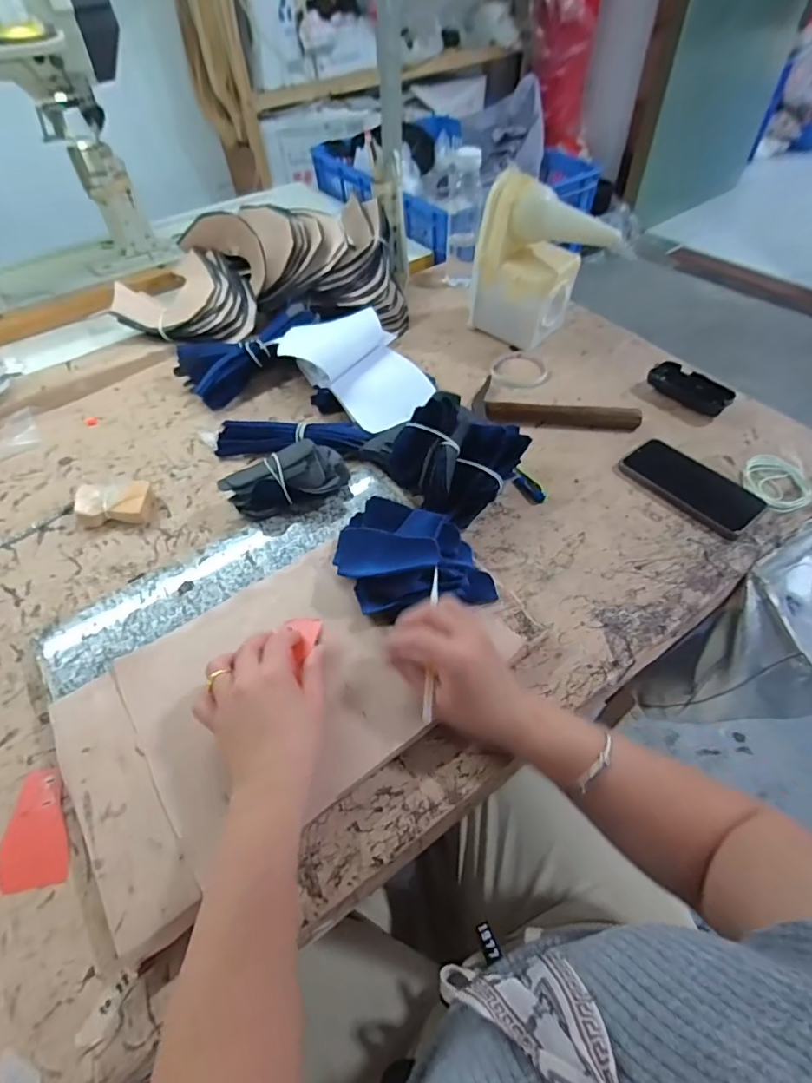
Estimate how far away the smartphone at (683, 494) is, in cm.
60.5
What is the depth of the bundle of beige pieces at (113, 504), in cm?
59.7
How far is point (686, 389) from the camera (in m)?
0.690
